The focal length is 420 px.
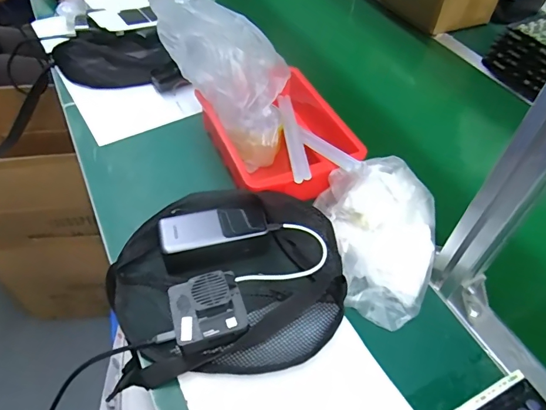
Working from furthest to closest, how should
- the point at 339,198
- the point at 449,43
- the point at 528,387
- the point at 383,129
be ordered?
the point at 383,129 > the point at 449,43 > the point at 339,198 > the point at 528,387

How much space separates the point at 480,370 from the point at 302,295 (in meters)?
0.209

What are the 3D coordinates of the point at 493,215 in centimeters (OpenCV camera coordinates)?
(21.4, 1.0, 40.3)

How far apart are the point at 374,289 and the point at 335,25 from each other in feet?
2.963

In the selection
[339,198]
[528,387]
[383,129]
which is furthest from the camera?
[383,129]

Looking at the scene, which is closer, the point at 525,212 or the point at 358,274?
the point at 525,212

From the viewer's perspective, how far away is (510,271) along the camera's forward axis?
0.946m

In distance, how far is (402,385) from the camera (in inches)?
17.45

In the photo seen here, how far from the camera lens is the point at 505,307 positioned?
0.950m

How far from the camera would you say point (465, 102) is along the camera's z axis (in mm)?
973

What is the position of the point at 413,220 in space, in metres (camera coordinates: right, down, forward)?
(0.177, 0.020, 0.526)

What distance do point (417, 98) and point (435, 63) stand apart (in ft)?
0.299

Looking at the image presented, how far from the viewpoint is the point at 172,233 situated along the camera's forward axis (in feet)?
1.617

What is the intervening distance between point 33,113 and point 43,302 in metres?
0.611

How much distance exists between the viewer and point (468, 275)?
1.531 ft

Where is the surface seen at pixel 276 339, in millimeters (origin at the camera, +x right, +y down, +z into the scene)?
(4, 151, 465)

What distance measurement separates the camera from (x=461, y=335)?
0.479 metres

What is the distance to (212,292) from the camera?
45.2 cm

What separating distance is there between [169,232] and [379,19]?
90.4 cm

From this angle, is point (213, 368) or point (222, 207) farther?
point (222, 207)

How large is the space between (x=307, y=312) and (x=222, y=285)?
0.108 m

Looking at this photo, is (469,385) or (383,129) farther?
(383,129)

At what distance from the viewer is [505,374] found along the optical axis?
451mm
